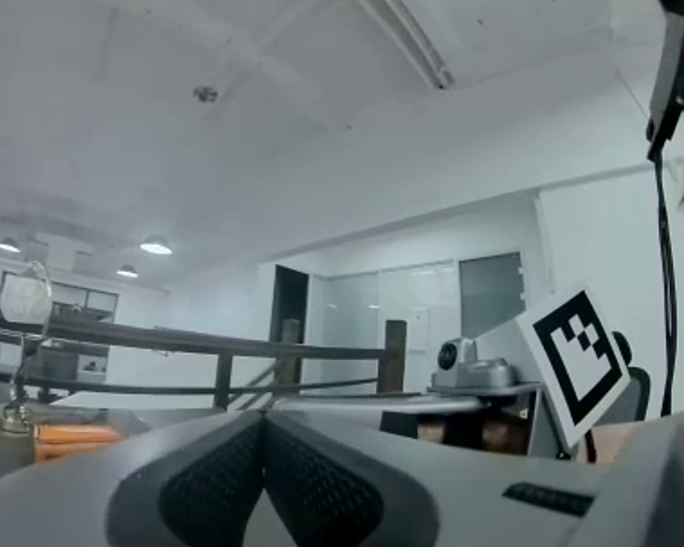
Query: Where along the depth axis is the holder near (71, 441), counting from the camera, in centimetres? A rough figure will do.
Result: 25 centimetres
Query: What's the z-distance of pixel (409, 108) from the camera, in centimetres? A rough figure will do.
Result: 272 centimetres
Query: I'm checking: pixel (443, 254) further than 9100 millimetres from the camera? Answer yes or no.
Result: no
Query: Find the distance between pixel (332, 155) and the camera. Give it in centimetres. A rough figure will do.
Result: 319 centimetres
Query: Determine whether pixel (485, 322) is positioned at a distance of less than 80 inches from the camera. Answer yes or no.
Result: no
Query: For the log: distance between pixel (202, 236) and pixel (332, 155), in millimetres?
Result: 2855 millimetres
